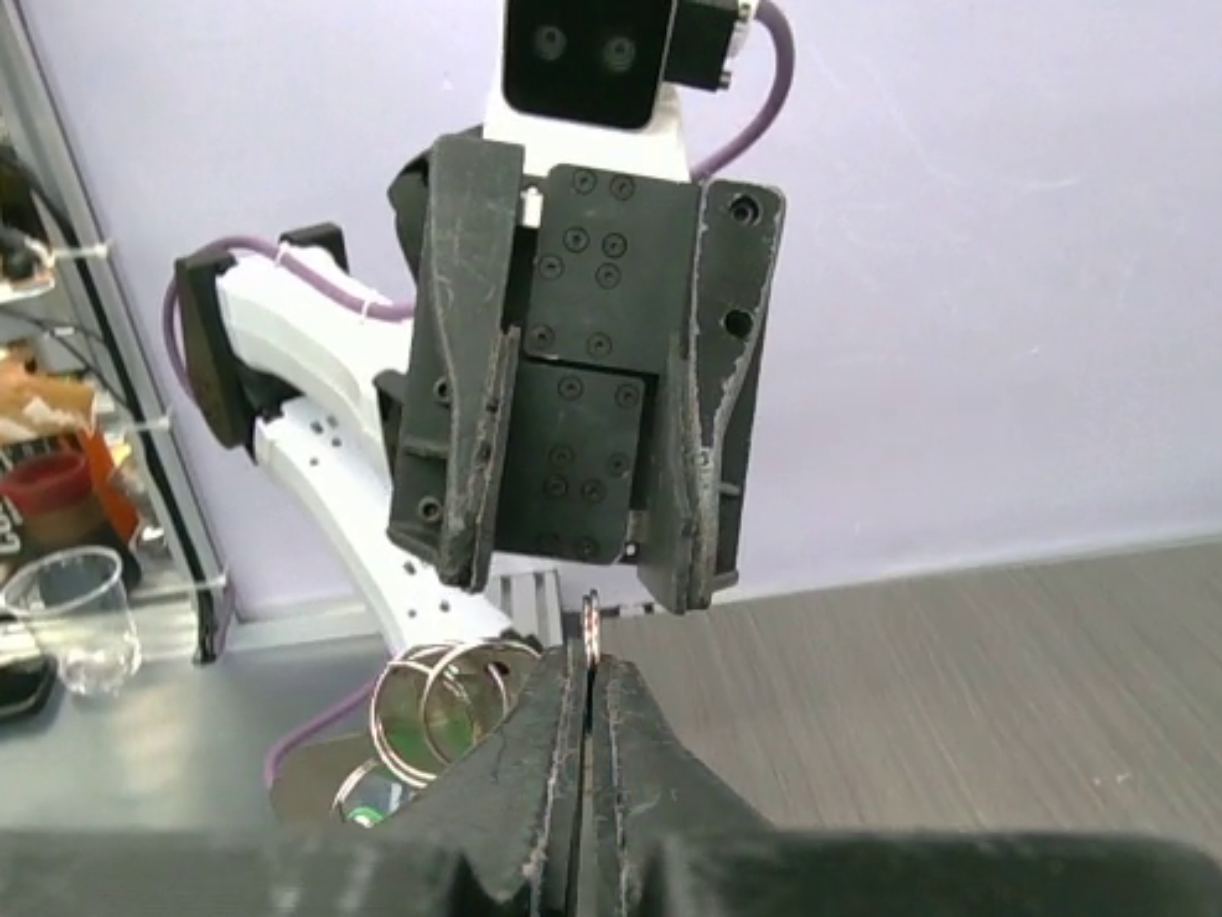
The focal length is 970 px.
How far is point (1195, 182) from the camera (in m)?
0.730
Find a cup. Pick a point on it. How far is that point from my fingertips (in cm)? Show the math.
Where the fingertips would meet: pixel (587, 681), depth: about 14.9 cm
Cup: pixel (65, 596), depth: about 81.8 cm
Forward = object depth - fingertip depth = 81.8 - 14.9 = 66.9 cm
Right of the fingertips: about -45.6 cm
Down from the fingertips: about 0.9 cm
Straight-line distance = sqrt(forward^2 + right^2 + down^2) = sqrt(66.9^2 + (-45.6)^2 + 0.9^2) = 81.0 cm
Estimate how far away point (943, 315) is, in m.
0.772
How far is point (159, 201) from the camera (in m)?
0.666
